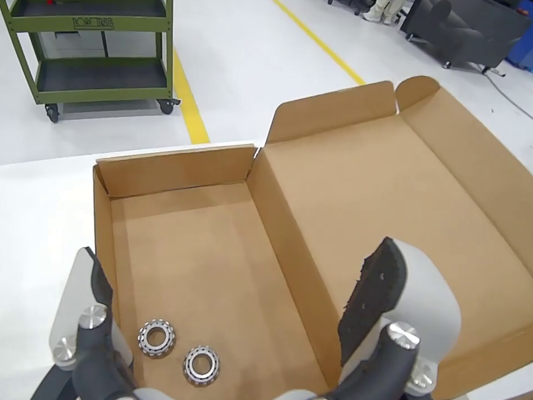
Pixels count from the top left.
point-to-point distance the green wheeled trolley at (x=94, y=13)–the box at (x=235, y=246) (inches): 51.6
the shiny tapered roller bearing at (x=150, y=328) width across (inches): 1.5
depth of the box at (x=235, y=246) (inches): 13.8
